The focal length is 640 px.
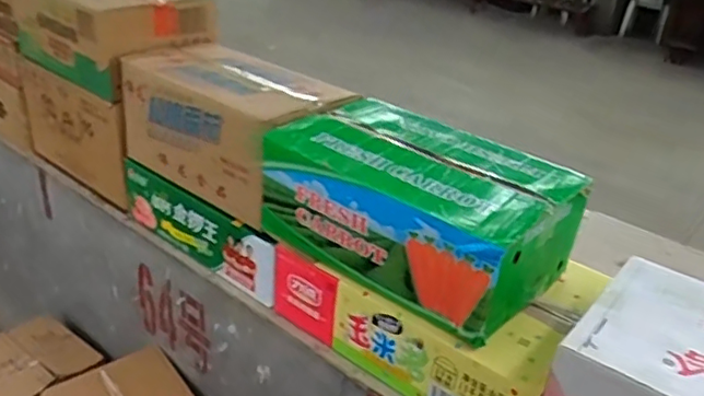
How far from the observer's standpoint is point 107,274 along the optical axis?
4.556ft

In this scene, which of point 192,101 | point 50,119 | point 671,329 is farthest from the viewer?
point 50,119

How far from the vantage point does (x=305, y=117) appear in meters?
0.987

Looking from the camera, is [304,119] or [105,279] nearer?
[304,119]

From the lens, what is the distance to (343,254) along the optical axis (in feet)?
2.992

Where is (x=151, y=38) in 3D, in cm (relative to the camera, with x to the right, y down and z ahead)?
(-37.0, -29.4, 117.7)

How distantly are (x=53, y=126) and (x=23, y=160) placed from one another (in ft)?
0.684

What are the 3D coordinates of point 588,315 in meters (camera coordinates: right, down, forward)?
(0.279, 0.139, 0.752)

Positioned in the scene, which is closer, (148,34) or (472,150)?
(472,150)

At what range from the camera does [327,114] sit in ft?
3.255

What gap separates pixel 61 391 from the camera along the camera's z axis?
119.9 centimetres

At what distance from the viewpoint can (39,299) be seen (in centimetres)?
173.1

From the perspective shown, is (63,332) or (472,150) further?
(63,332)

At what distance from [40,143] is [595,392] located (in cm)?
126.4

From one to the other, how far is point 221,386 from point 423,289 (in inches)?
21.72

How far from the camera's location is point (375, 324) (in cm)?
90.7

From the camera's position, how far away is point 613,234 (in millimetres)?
1331

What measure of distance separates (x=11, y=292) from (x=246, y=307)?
1.149 metres

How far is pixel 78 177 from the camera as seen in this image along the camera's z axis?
4.458 feet

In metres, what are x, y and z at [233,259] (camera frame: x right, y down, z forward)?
(-0.203, 0.106, 1.094)

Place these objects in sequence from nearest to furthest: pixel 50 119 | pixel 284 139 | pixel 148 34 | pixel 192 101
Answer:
pixel 284 139, pixel 192 101, pixel 148 34, pixel 50 119

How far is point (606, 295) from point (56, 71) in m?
1.110

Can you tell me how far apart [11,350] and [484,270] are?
124.8cm
